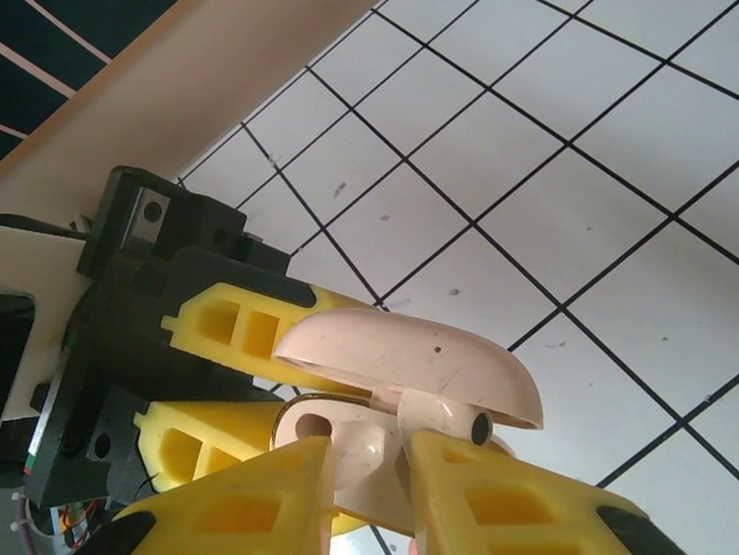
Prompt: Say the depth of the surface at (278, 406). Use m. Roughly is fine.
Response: It's 0.15 meters away.

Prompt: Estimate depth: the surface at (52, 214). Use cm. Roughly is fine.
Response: About 60 centimeters from the camera.

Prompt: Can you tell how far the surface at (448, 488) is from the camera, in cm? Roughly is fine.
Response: I'd say 7 centimeters.

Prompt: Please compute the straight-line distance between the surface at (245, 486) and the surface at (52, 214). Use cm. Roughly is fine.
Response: About 66 centimeters apart.

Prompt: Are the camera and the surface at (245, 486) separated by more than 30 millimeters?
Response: yes

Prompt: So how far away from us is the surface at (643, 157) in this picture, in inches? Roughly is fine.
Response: It's about 15 inches away.

